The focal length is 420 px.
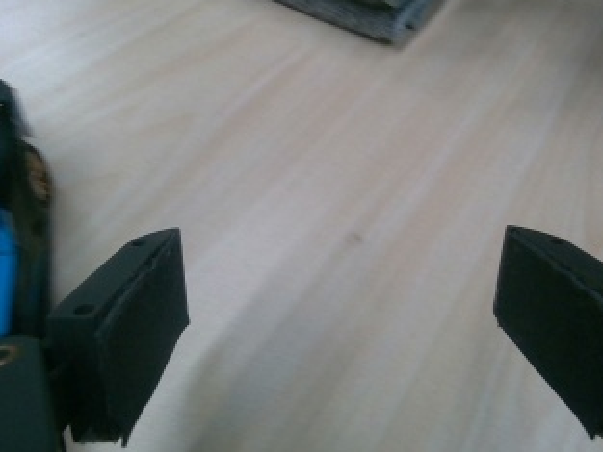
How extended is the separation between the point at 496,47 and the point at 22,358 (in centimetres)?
25.8

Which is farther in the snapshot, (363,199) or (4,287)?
(363,199)

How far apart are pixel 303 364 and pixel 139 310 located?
0.07 metres

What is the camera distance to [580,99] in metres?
0.22

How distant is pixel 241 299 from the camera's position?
143 mm

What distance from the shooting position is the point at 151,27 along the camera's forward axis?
20.5 centimetres

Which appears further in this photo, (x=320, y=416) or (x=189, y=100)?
(x=189, y=100)

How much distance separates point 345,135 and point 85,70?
0.12 m

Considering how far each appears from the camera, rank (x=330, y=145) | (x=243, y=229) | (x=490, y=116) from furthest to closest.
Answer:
(x=490, y=116) > (x=330, y=145) > (x=243, y=229)

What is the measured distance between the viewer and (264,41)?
0.21m

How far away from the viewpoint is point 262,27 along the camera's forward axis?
0.707 ft

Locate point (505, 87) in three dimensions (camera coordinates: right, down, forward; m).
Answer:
(0.106, -0.072, 0.216)

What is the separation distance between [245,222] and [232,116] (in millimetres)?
54

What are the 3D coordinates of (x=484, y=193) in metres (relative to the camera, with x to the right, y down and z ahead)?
(0.079, -0.014, 0.179)

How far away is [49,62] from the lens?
0.18 m

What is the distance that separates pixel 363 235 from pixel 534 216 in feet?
0.25

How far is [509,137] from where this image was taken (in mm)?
198

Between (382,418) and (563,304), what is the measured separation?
74 mm

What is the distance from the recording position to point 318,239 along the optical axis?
0.16 metres

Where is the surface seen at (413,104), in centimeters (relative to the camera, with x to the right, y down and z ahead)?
(5.4, -5.8, 20.1)

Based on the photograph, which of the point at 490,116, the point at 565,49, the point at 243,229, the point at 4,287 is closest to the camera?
the point at 4,287

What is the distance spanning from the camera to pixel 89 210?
152 millimetres
